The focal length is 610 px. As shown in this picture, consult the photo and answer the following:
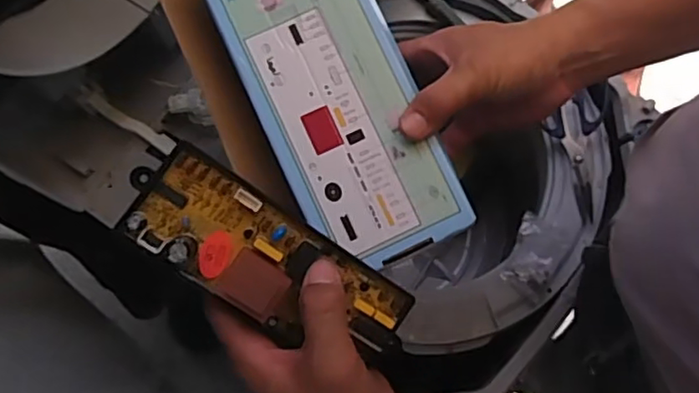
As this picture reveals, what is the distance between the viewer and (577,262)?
2.089 ft

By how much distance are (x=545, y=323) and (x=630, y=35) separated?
1.104 feet

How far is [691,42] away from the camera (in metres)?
0.371

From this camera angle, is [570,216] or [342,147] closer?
[342,147]

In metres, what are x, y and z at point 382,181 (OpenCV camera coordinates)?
(0.023, -0.010, 0.384)

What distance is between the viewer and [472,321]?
62.0 centimetres

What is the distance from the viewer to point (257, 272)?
13.80 inches

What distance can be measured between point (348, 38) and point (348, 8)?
21mm

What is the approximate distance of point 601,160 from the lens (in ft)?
2.206

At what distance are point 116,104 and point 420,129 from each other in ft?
1.184

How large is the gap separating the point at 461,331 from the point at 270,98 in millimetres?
345

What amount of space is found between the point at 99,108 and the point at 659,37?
1.639 ft

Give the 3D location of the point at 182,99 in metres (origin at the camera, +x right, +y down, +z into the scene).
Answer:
(-0.154, -0.093, 0.584)

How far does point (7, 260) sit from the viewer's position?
28.73 inches

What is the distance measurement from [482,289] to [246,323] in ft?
1.106

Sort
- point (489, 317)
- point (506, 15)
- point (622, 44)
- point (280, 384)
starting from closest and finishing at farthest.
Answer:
point (280, 384) < point (622, 44) < point (489, 317) < point (506, 15)

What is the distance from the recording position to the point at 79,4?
53.2 centimetres

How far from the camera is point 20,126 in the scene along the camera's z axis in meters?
0.605

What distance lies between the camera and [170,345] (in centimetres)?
113.2

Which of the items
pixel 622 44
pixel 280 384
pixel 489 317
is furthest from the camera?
pixel 489 317

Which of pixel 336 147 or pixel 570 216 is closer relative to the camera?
pixel 336 147

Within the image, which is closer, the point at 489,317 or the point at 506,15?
the point at 489,317

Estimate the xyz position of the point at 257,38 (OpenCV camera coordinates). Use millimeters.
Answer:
(-57, -103, 396)
